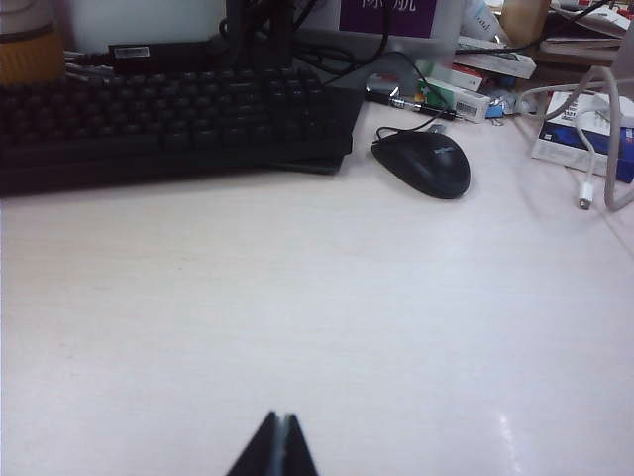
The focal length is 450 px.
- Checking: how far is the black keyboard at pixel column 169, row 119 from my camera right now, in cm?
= 40.0
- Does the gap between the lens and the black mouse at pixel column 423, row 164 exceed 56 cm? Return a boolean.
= false
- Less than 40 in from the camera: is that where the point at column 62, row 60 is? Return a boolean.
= true
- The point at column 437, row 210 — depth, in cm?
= 38.6
